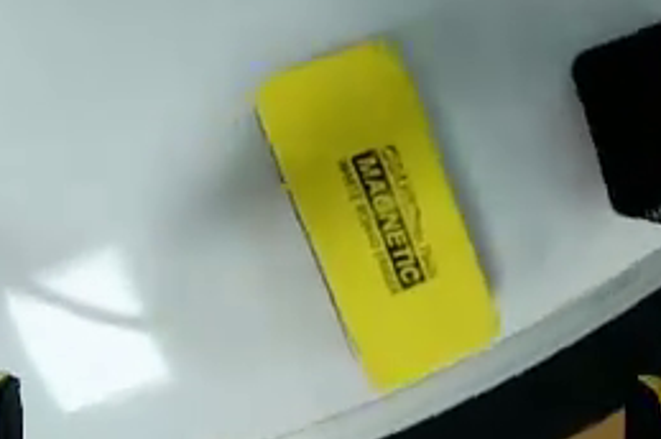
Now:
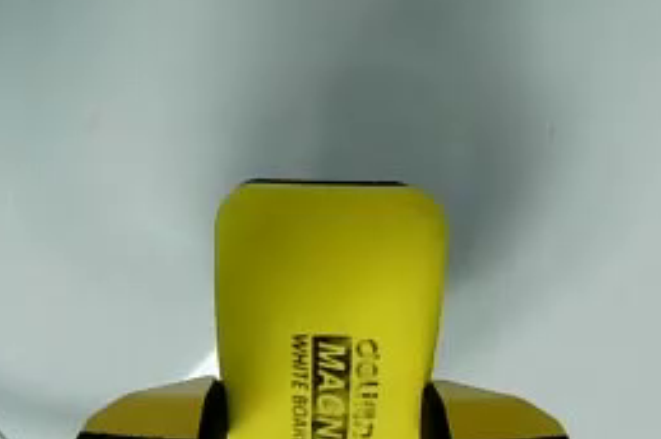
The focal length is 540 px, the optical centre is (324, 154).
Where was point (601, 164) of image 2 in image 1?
[33, 174]
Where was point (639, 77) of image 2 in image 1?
[102, 116]
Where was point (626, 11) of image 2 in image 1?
[122, 51]
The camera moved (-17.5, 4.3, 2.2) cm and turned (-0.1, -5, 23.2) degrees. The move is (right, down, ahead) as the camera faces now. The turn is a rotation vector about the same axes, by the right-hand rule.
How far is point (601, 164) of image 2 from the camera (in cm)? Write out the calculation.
Same point in image 1: (33, 174)
Lens distortion: too large to triangulate
Depth ≈ 16.6 cm
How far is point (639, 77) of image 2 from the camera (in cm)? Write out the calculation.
Same point in image 1: (102, 116)
Lens distortion: too large to triangulate
Depth ≈ 16.7 cm
